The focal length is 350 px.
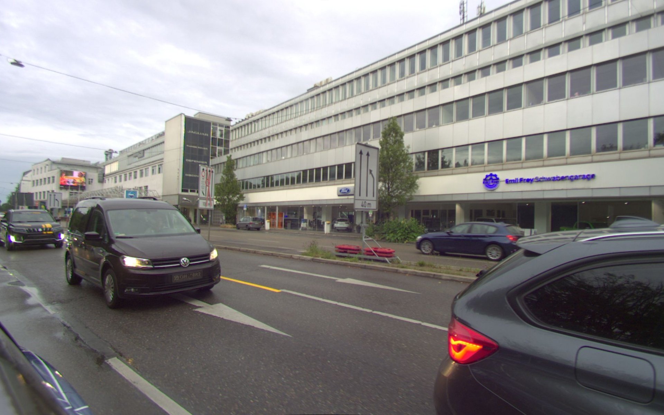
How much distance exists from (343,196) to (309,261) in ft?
83.3

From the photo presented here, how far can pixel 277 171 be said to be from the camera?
1801 inches

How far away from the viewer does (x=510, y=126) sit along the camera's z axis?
23359mm

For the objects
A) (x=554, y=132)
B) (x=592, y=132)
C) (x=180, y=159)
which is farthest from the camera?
(x=180, y=159)

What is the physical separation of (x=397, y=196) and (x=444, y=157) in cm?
674

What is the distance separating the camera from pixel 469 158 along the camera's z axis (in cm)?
2571

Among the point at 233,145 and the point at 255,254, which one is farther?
the point at 233,145

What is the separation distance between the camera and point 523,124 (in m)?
22.8

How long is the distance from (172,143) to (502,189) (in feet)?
187

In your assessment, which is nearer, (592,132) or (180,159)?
(592,132)

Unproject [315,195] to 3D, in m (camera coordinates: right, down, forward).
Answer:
(-1.34, -1.23, 39.43)

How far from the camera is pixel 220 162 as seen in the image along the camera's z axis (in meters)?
60.4

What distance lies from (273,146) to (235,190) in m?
8.77

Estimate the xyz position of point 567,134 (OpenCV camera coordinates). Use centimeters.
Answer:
(1641, -479, 2356)

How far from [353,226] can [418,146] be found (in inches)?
653

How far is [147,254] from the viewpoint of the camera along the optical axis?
535cm

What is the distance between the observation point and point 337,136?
1468 inches

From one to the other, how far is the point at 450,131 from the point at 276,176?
2810 centimetres

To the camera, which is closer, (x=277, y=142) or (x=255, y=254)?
(x=255, y=254)

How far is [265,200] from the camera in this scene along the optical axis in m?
47.8

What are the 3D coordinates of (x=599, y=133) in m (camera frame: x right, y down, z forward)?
(16.61, -4.33, 21.02)

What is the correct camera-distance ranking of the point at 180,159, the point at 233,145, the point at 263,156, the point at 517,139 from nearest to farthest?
the point at 517,139 < the point at 263,156 < the point at 180,159 < the point at 233,145

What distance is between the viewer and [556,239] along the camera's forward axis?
1.55m
